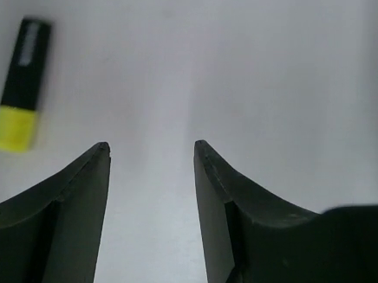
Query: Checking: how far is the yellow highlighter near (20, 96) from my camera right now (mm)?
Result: around 261mm
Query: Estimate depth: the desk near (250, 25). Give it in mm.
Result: around 297mm
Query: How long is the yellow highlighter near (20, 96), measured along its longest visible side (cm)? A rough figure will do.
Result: around 11cm
